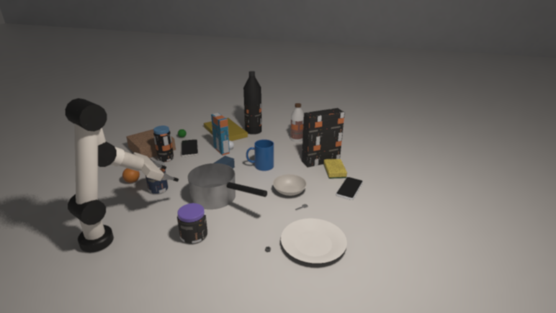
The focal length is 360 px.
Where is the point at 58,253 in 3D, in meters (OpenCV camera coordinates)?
(-0.663, 0.291, 1.084)

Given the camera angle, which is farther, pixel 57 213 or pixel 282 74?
pixel 282 74

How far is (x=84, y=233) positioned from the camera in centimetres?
108.2

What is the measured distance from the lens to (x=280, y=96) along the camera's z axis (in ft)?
7.729

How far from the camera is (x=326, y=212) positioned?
1.272m

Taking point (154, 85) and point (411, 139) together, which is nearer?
point (411, 139)

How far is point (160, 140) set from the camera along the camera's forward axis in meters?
1.521

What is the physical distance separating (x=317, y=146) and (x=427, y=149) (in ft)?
1.895

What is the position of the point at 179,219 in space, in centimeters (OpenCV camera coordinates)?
(-30.2, 19.2, 109.8)

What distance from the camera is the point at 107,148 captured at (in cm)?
104.9

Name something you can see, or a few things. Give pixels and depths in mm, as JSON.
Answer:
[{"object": "jar", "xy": [163, 143], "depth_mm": 1531}, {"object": "phone", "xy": [349, 188], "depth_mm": 1391}, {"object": "box", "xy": [322, 136], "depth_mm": 1500}]

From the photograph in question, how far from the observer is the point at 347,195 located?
4.429ft

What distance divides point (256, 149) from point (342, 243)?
0.558 metres

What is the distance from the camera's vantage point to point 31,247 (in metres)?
1.104

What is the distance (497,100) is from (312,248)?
189.4 cm

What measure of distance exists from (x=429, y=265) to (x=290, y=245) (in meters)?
0.409

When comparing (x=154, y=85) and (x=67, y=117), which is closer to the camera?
(x=67, y=117)

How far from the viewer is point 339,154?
5.193 ft
